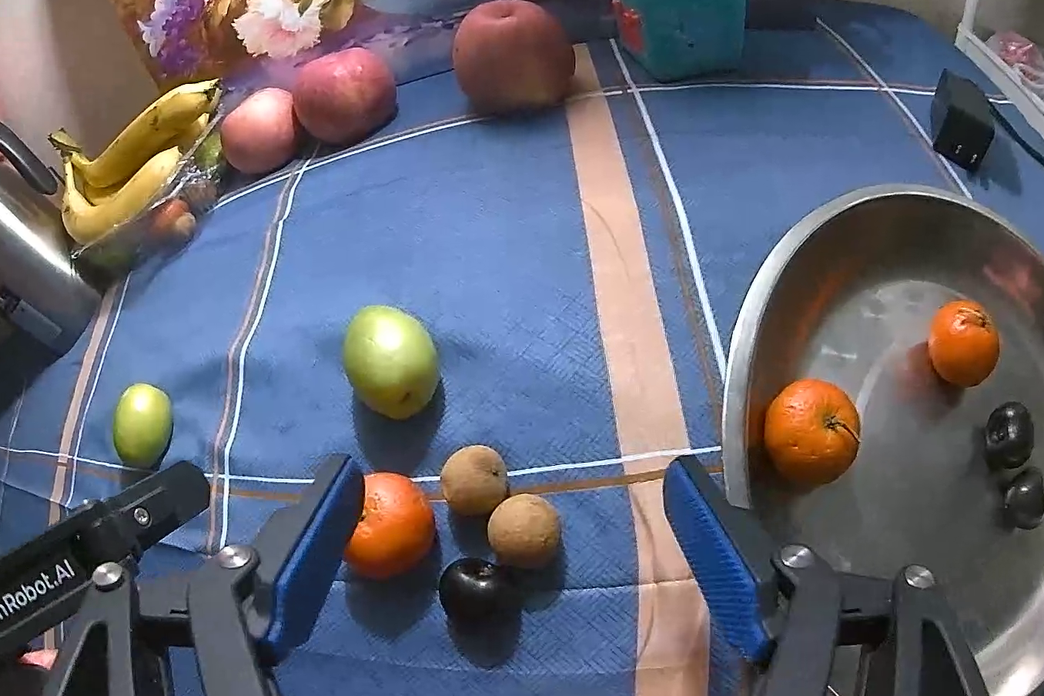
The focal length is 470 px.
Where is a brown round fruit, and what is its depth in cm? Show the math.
Location: (475, 473)
Opposite edges: (471, 446), (476, 516)
Apparent size = √((476 − 471)² + (516 − 446)²) = 70 px
Real size ≈ 2.5 cm
Depth = focal length × real size ÷ apparent size = 470 × 2.5 ÷ 70 = 16.8 cm
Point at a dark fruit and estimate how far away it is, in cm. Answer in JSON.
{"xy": [475, 590], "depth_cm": 13.9}
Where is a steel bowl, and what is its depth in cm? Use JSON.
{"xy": [843, 302], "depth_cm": 16.7}
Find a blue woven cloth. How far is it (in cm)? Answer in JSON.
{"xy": [458, 219], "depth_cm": 24.0}
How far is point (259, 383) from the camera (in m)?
0.226
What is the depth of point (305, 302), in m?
0.244
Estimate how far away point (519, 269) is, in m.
0.214
